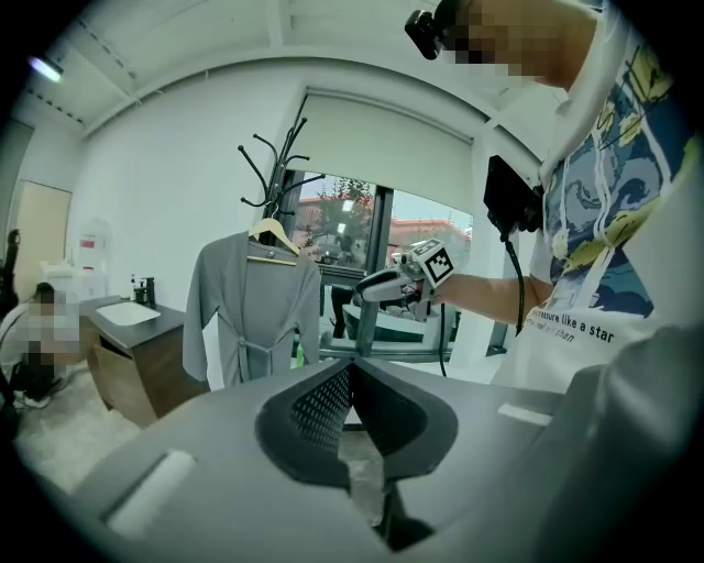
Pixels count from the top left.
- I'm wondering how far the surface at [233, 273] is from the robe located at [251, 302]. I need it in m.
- Approximately 0.125 m
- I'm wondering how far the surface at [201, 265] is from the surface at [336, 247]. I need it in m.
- Approximately 0.818 m
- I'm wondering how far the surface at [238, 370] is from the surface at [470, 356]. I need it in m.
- Approximately 1.465 m
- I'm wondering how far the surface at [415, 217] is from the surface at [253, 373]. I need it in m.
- Approximately 1.369 m
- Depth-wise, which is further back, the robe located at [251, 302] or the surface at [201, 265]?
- The robe located at [251, 302]
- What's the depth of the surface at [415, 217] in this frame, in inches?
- Approximately 46.2 in
